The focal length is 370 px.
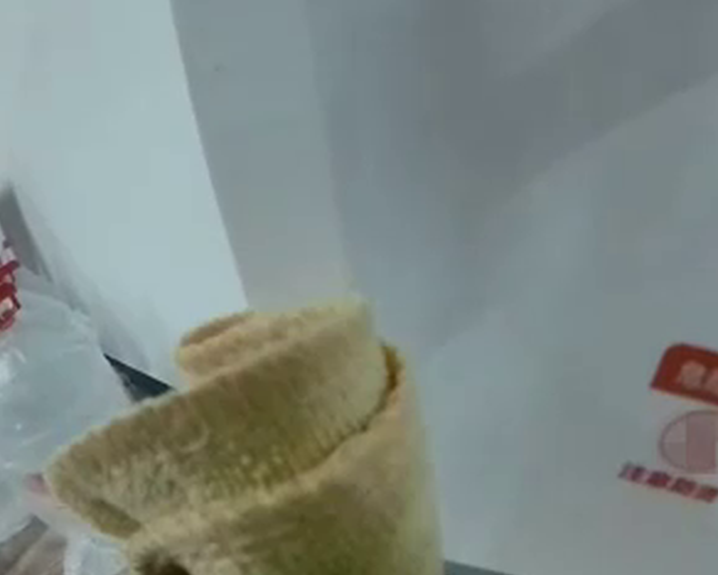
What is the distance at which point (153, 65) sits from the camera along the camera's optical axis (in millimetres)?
426

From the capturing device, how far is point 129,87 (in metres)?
0.464

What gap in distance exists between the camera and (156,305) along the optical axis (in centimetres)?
69.2

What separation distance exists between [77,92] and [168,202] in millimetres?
275

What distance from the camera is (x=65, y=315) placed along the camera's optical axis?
544 mm

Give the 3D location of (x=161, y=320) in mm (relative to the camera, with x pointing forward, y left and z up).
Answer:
(710, 398, -53)

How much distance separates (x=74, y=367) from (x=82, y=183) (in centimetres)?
36.0

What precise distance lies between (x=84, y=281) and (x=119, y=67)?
1.921 feet

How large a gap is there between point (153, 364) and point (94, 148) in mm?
507

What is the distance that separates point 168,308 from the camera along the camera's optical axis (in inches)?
26.34

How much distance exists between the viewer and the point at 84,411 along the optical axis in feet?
1.638

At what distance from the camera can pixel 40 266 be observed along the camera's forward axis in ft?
3.253

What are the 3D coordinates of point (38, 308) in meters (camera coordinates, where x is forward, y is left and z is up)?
(0.495, 0.503, -0.006)

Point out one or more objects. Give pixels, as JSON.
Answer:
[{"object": "white dispenser", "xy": [638, 173]}]

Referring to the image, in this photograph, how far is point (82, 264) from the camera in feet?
2.626
